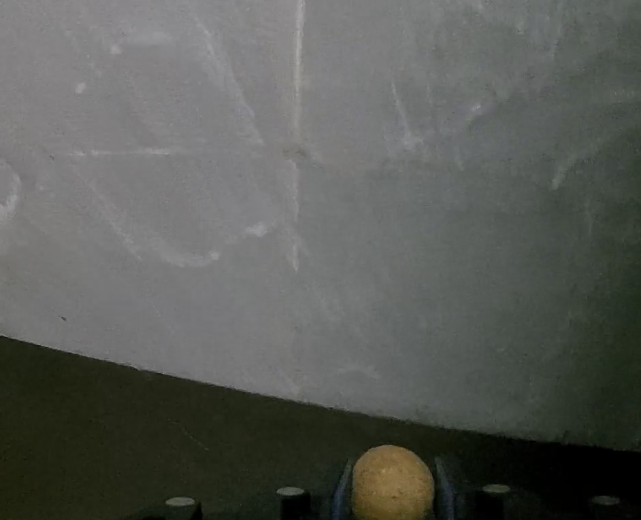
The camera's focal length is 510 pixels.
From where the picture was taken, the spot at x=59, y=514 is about 20.6 cm away.
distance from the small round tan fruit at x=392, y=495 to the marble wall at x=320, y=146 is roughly 14.4 cm
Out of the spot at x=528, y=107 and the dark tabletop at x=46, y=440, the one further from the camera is the dark tabletop at x=46, y=440.
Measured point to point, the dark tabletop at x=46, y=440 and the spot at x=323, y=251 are 19.4 cm apart.
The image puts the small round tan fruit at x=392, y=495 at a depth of 12.5 cm.
